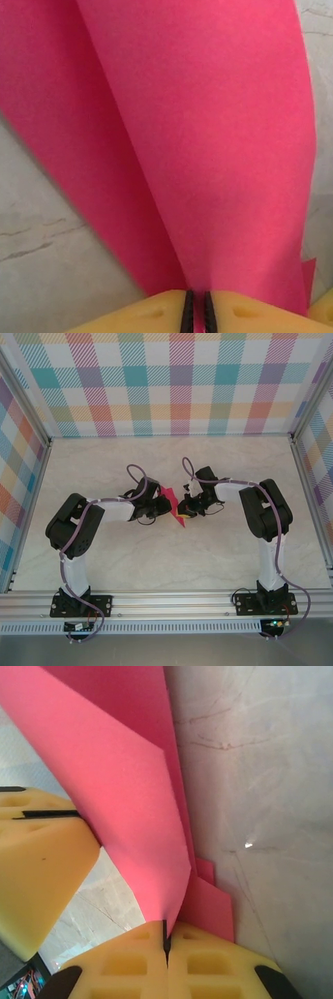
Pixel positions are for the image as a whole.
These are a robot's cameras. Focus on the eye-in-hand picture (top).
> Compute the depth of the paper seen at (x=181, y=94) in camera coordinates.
It's 3.7 in away.
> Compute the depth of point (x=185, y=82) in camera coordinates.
It's 3.7 in away.
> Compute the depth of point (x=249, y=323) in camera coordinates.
It's 2.8 in away.
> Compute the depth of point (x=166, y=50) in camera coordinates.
It's 3.6 in away.
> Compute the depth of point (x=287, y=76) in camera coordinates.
It's 4.5 in away.
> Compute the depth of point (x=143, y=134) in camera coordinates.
It's 3.6 in away.
